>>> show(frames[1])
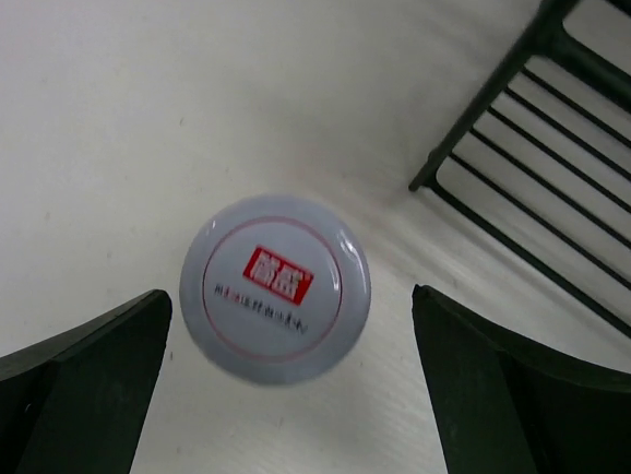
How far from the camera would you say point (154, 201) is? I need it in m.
0.233
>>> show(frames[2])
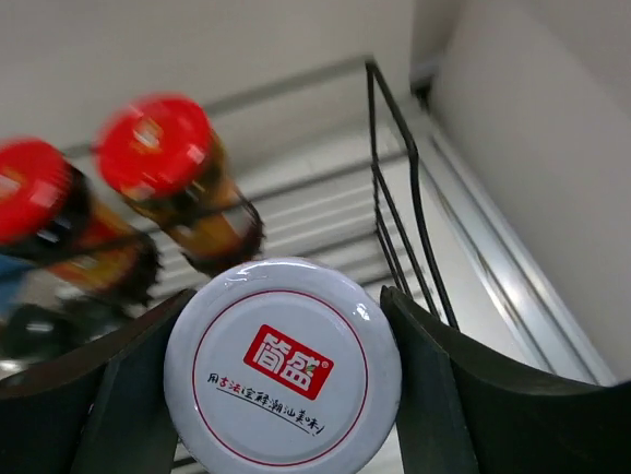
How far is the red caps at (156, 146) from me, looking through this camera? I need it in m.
0.228
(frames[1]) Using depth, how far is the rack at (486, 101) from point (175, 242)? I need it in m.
0.167
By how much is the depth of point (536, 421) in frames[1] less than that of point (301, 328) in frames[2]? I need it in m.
0.038
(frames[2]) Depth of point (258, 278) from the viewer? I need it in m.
0.110
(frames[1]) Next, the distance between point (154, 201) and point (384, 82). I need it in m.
0.140
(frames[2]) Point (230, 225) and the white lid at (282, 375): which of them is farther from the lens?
point (230, 225)
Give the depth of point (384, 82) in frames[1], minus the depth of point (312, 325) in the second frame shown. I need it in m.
0.123
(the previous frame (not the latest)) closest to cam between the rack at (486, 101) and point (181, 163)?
rack at (486, 101)
